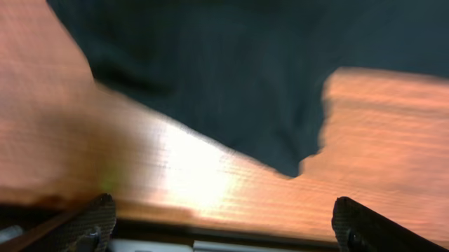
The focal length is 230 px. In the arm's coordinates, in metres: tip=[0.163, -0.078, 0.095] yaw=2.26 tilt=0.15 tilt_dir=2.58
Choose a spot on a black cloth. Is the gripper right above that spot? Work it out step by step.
Black cloth: at (226, 62)
Where the gripper would land: (207, 117)
Offset right in the image ≈ 0.016 m
Offset up in the image ≈ 0.045 m
Image right, in the arm's axes = (cos(yaw), sin(yaw)) = (cos(2.26), sin(2.26)) = (-0.636, 0.772)
Image up, in the arm's axes = (-sin(yaw), cos(yaw)) = (-0.772, -0.636)
Move = offset right × image right + offset up × image up = 0.016 × (-0.636, 0.772) + 0.045 × (-0.772, -0.636) = (-0.045, -0.016) m
Goal = tip + move = (0.163, -0.078) + (-0.045, -0.016) = (0.118, -0.094) m
Length of the move = √((-0.045)² + (-0.016)²) = 0.048 m
Lined up (within 0.02 m)? 0.048 ≥ 0.02, so no
